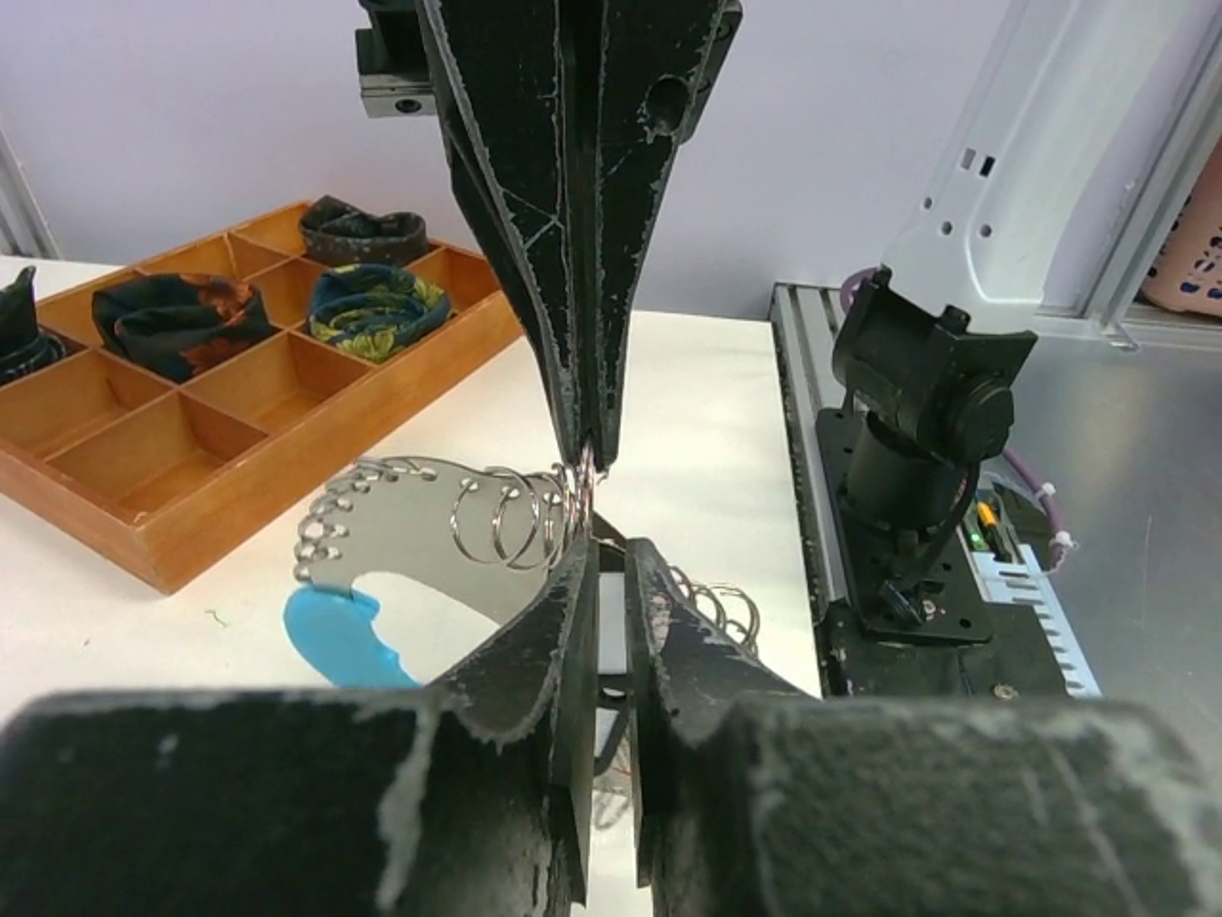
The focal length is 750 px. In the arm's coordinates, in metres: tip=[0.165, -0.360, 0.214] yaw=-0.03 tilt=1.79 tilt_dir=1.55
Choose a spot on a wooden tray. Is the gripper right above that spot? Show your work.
Wooden tray: at (163, 472)
Spot straight below the gripper: below the picture
Error right in the picture ≈ -0.274 m
Error up in the picture ≈ 0.246 m
Picture right, in the arm's axes = (cos(yaw), sin(yaw)) = (cos(-0.03), sin(-0.03)) = (1.000, -0.030)
Picture up, in the arm's axes = (-sin(yaw), cos(yaw)) = (0.030, 1.000)
Move = error right * picture right + error up * picture up = -0.274 * (1.000, -0.030) + 0.246 * (0.030, 1.000) = (-0.267, 0.254) m
Target = tip + move = (0.165, -0.360) + (-0.267, 0.254) = (-0.102, -0.106) m
Distance to move = sqrt((-0.267)^2 + 0.254^2) = 0.369 m
Lined up (within 0.02 m)? 0.369 >= 0.02, so no
